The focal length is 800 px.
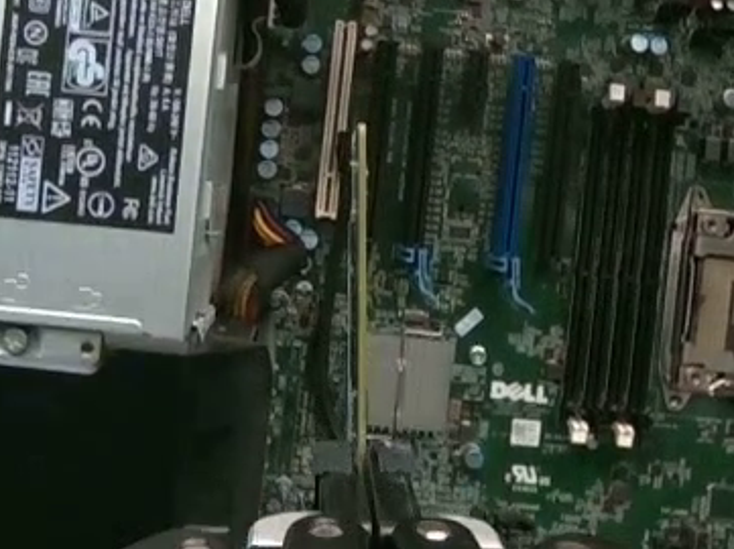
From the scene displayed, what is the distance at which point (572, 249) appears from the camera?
14.58 inches

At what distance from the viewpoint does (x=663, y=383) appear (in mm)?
378

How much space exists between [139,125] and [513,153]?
193 mm

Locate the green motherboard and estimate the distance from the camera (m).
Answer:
(714,521), 0.389 m

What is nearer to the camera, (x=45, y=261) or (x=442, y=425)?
(x=45, y=261)

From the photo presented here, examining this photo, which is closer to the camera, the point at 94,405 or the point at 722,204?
the point at 94,405

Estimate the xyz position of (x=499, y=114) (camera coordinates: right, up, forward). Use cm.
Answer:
(5.9, 7.2, 36.1)

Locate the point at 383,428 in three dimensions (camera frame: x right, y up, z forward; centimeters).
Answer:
(0.7, -6.7, 36.1)

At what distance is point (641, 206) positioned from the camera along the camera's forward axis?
1.207 ft

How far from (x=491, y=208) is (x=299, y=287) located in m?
0.09

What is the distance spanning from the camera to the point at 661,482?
1.261ft

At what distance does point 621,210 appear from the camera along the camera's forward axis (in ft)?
1.21

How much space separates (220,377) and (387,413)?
0.15 metres

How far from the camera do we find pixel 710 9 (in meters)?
0.36

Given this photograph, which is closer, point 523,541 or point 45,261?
point 45,261

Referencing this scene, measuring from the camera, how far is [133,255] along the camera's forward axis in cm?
20.9

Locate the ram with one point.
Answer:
(358, 277)

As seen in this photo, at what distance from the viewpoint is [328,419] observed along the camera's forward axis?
1.200ft

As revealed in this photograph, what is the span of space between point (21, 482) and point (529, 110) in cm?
25.1
